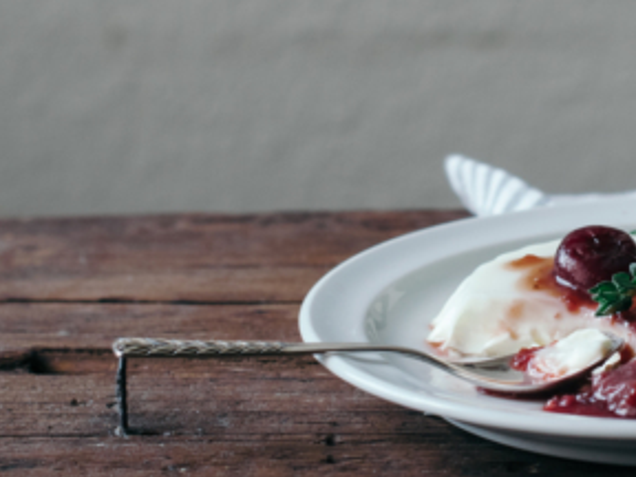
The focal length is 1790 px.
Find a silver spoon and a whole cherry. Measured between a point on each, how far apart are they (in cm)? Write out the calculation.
Silver spoon: at (458, 367), depth ~ 52.8 cm
Whole cherry: at (595, 257), depth ~ 55.4 cm
Difference in the image plane ~ 5.2 cm
Depth difference = 55.4 - 52.8 = 2.6 cm
Distance = sqrt(difference in the image plane**2 + depth difference**2) = sqrt(5.2**2 + 2.6**2) = 5.8 cm
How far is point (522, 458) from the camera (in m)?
0.50
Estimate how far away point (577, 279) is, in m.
0.55
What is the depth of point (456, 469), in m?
0.50
